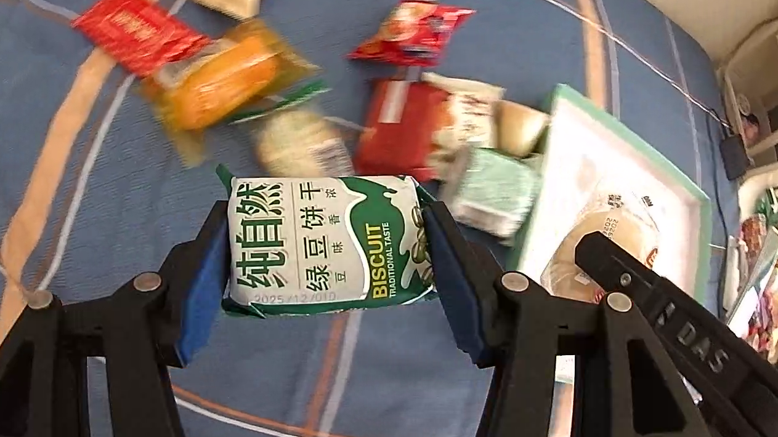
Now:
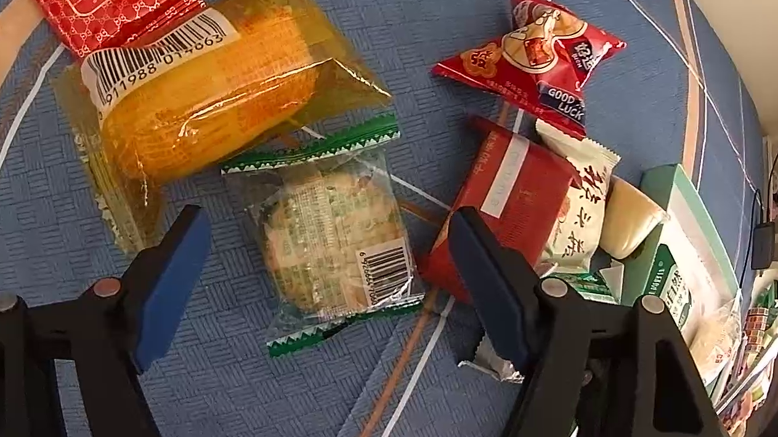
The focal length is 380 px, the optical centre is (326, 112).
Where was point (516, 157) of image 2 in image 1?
[397, 89]
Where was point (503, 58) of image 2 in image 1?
[383, 39]
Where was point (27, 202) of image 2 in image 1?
[119, 163]
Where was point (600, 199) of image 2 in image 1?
[485, 114]
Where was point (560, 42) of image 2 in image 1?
[417, 21]
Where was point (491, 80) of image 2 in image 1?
[379, 53]
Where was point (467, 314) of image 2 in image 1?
hidden
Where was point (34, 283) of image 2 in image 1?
[123, 210]
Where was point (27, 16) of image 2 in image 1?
[104, 62]
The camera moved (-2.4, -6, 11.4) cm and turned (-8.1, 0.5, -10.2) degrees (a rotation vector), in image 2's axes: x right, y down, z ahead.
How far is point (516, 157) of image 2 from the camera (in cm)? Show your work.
Match in image 1: (397, 89)
Lens distortion: too large to triangulate
Depth by eye ~ 13.4 cm
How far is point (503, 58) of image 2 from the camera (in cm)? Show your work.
Match in image 1: (383, 39)
Lens distortion: too large to triangulate
Depth by eye ~ 14.2 cm
